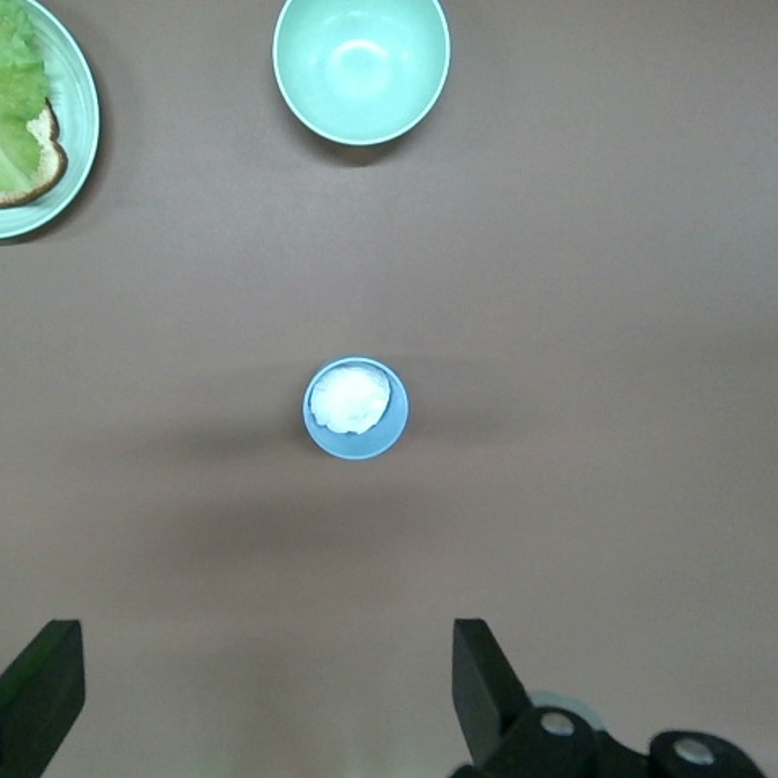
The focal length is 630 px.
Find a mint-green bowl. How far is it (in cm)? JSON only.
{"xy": [360, 65], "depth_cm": 51.4}
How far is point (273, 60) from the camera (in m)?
0.521
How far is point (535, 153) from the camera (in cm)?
54.0
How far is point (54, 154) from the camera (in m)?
0.517
